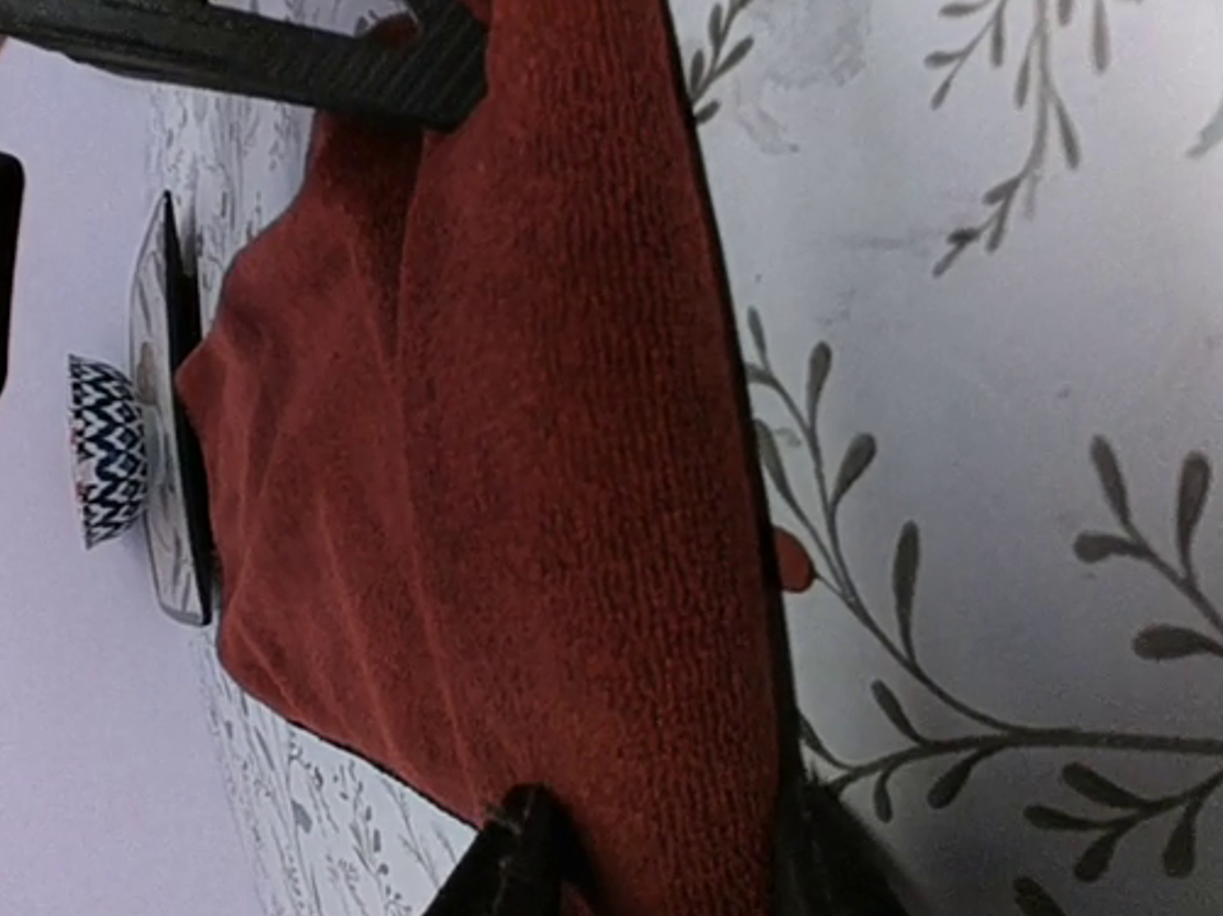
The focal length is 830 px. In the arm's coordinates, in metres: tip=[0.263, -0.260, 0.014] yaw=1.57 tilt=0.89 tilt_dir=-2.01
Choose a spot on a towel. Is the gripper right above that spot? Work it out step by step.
Towel: pixel (526, 436)
Spot straight below the gripper: (667, 819)
Offset right in the image: about -0.012 m
Offset up in the image: about 0.048 m
Image right, in the arm's axes = (cos(yaw), sin(yaw)) = (cos(1.57), sin(1.57)) = (0.001, 1.000)
Image up, in the arm's axes = (-sin(yaw), cos(yaw)) = (-1.000, 0.001)
Move = offset right * image right + offset up * image up = -0.012 * (0.001, 1.000) + 0.048 * (-1.000, 0.001) = (-0.048, -0.012) m
New position = tip + move = (0.263, -0.260) + (-0.048, -0.012) = (0.215, -0.272) m
Length of the move = sqrt((-0.048)^2 + (-0.012)^2) = 0.049 m
Lined up (within 0.02 m)? 0.049 >= 0.02, so no
